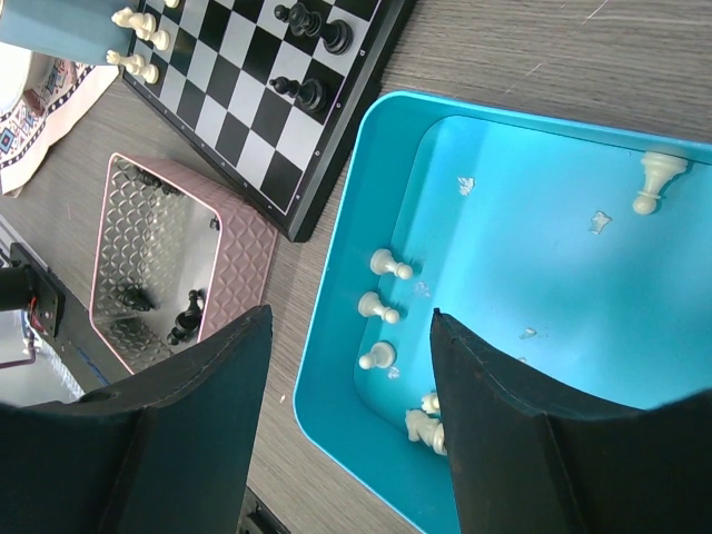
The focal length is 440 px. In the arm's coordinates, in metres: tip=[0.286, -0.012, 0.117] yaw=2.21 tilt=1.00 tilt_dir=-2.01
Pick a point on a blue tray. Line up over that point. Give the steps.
Blue tray: pixel (335, 389)
Where the gripper would land: (468, 294)
Offset right in the image ~ -0.076 m
Offset up in the image ~ -0.062 m
Image right, in the arm's axes = (cos(yaw), sin(yaw)) = (cos(2.21), sin(2.21)) = (-0.597, 0.803)
Image up, in the arm's axes = (-sin(yaw), cos(yaw)) = (-0.803, -0.597)
Move = offset right * image right + offset up * image up = -0.076 * (-0.597, 0.803) + (-0.062) * (-0.803, -0.597) = (0.095, -0.024) m
Goal = tip + move = (0.286, -0.012) + (0.095, -0.024) = (0.381, -0.036) m
Distance to move = sqrt(0.095**2 + (-0.024)**2) = 0.098 m
Already lined up (within 0.02 m)? 0.098 >= 0.02, so no
